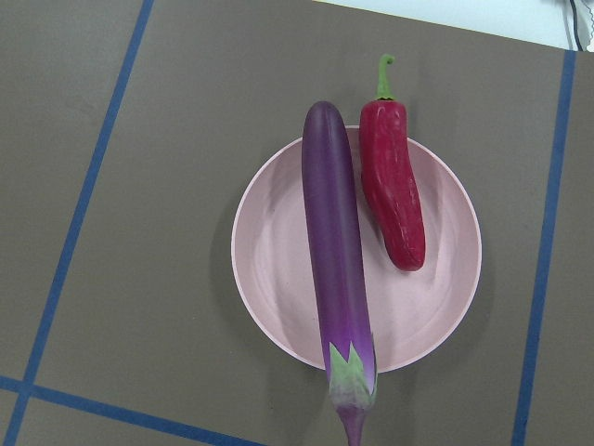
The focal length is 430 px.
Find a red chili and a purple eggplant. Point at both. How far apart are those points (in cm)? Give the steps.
Red chili: at (391, 190), depth ≈ 33.2 cm
Purple eggplant: at (327, 163), depth ≈ 32.6 cm
Offset in the image plane ≈ 5.4 cm
Depth offset = 33.2 - 32.6 = 0.6 cm
Total distance = √(offset in the image plane² + depth offset²) = √(5.4² + 0.6²) = 5.4 cm
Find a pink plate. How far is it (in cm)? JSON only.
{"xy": [418, 307], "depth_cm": 36.1}
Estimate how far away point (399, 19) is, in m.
0.41
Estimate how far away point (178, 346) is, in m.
0.37
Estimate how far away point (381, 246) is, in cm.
37.0
